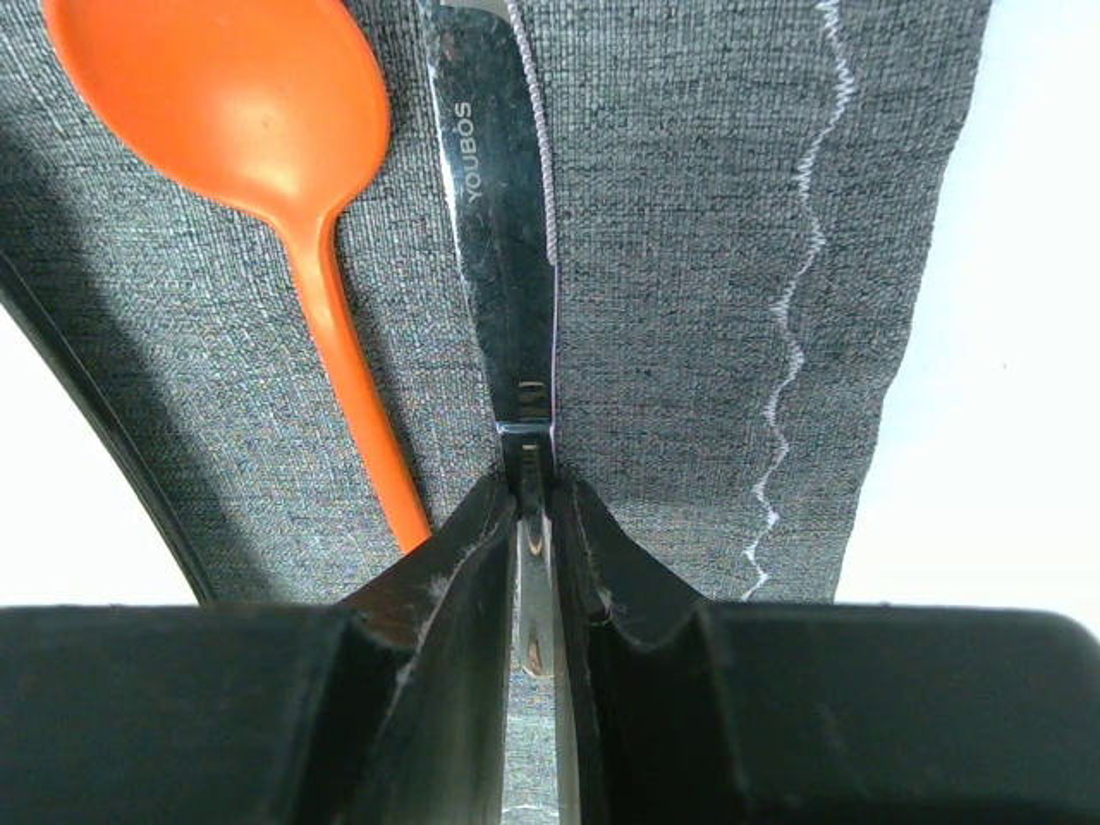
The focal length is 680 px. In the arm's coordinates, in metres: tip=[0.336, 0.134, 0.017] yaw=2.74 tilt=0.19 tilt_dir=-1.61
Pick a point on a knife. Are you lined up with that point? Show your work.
Knife: at (487, 102)
Spot straight below the gripper: (534, 491)
Error right in the image ≈ -0.007 m
Error up in the image ≈ 0.082 m
Image right, in the arm's axes = (cos(yaw), sin(yaw)) = (cos(2.74), sin(2.74)) = (-0.920, 0.391)
Image up, in the arm's axes = (-sin(yaw), cos(yaw)) = (-0.391, -0.920)
Move = error right × image right + error up × image up = -0.007 × (-0.920, 0.391) + 0.082 × (-0.391, -0.920) = (-0.026, -0.078) m
New position = tip + move = (0.336, 0.134) + (-0.026, -0.078) = (0.310, 0.056) m
Distance to move = √((-0.026)² + (-0.078)²) = 0.082 m
Lined up (within 0.02 m)? 0.082 ≥ 0.02, so no
